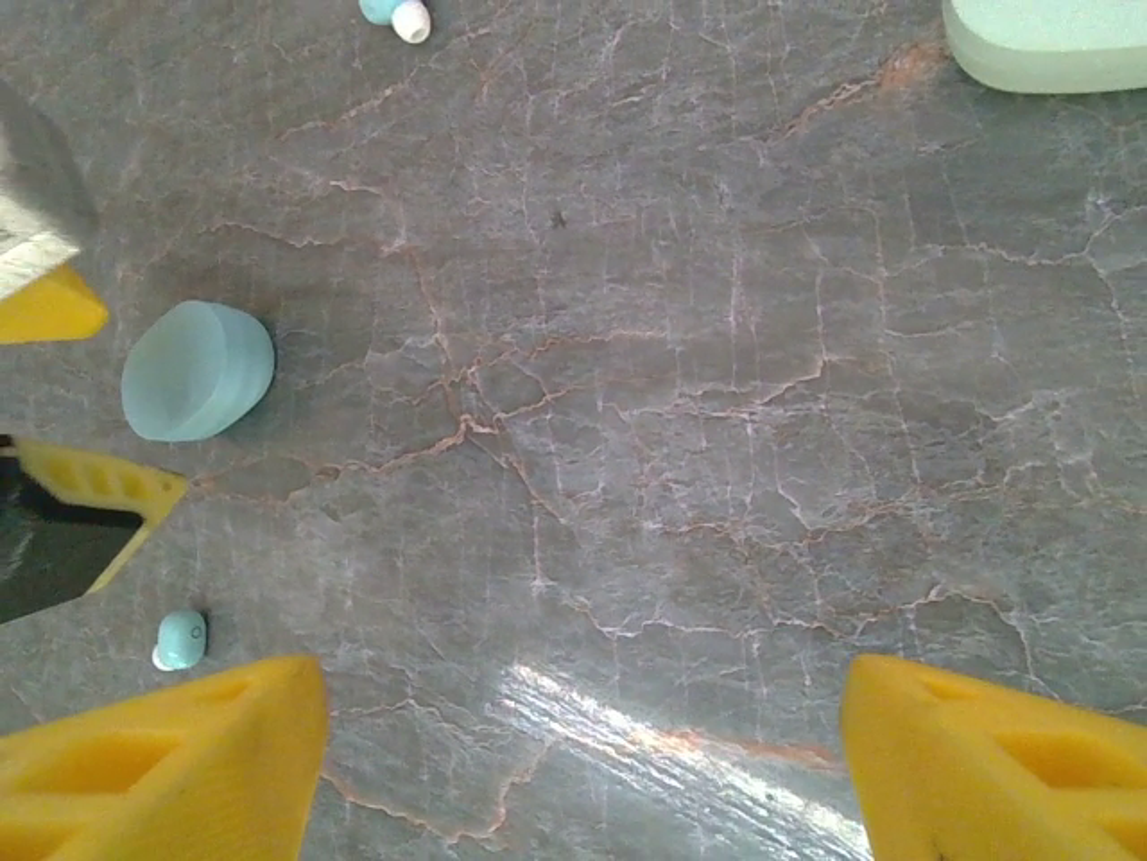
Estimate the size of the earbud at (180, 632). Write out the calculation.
Real size ≈ 2.2 cm
Opposite edges: (180, 610), (180, 669)
Apparent size = 669 − 610 = 59 px
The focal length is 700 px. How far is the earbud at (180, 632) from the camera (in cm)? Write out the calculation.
Depth = focal length × real size ÷ apparent size = 700 × 2.2 ÷ 59 = 26.1 cm
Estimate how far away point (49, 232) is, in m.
0.15
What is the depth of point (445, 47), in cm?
22.7
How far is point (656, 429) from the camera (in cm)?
18.9
